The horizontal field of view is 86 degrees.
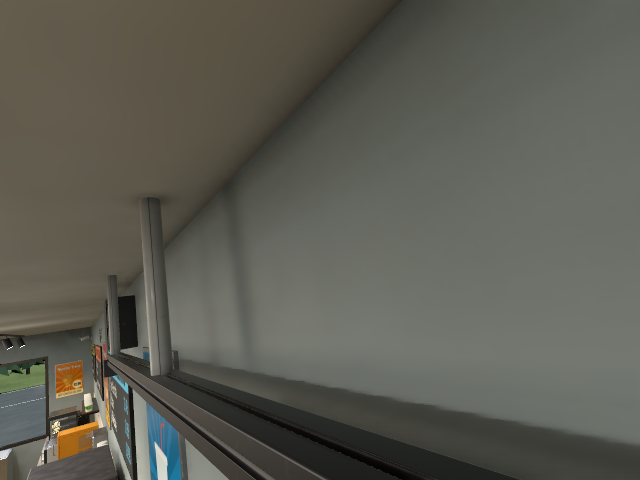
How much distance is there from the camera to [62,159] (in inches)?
16.01

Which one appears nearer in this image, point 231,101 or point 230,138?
point 231,101

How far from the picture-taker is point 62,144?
0.376 metres

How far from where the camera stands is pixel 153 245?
21.77 inches

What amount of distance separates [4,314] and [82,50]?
253.4 cm

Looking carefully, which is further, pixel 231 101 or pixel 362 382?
pixel 231 101

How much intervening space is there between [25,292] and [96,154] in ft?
4.366

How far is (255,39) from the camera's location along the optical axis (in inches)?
10.73

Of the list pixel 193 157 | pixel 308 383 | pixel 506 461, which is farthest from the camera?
pixel 193 157

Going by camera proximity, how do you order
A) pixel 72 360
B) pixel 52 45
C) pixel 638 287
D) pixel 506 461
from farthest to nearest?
pixel 72 360
pixel 52 45
pixel 506 461
pixel 638 287

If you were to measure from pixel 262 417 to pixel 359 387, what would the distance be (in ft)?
0.316

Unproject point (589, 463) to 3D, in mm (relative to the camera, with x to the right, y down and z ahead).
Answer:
(133, 110, 169)

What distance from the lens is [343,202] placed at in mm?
319

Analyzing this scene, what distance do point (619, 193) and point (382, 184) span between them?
15.0cm

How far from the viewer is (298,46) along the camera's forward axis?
11.30 inches

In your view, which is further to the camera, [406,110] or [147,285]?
[147,285]

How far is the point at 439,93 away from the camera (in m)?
0.233

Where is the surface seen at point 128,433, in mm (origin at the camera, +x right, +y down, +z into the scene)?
(-942, 952, 1694)

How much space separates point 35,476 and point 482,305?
316.2cm

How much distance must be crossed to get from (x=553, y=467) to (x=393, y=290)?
5.40 inches

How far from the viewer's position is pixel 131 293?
5.257 feet

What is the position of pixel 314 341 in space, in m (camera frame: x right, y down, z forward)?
(-0.006, 0.108, 0.365)

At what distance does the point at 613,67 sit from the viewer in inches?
6.22
